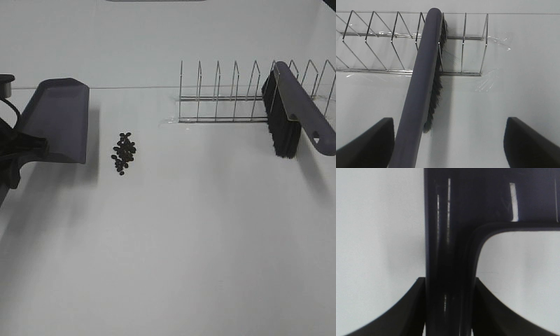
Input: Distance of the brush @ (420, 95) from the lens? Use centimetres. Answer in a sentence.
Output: Looking through the camera, the brush @ (420, 95) is about 25.2 centimeters away.
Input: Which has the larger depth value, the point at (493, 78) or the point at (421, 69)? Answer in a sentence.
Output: Of the point at (493, 78) and the point at (421, 69), the more distant from the viewpoint is the point at (493, 78).
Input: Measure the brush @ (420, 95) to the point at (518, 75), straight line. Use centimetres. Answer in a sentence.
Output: The distance from the brush @ (420, 95) to the point at (518, 75) is 22.0 centimeters.
